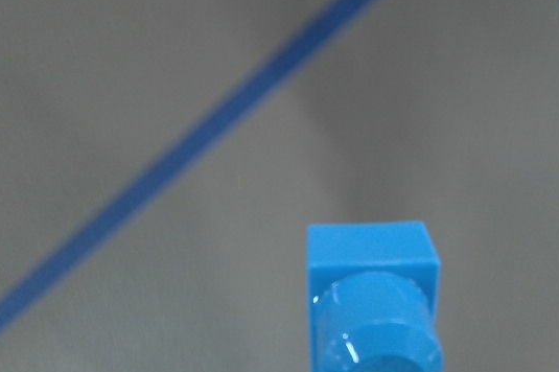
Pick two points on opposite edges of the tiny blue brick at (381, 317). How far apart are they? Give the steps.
Real size ≈ 3.3 cm
Endpoints: (309, 319), (434, 316)
Size in the image = sqrt((434 - 309)^2 + (319 - 316)^2) = 125 px
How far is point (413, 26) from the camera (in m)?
0.203
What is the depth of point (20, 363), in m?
0.213
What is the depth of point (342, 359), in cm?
11.5
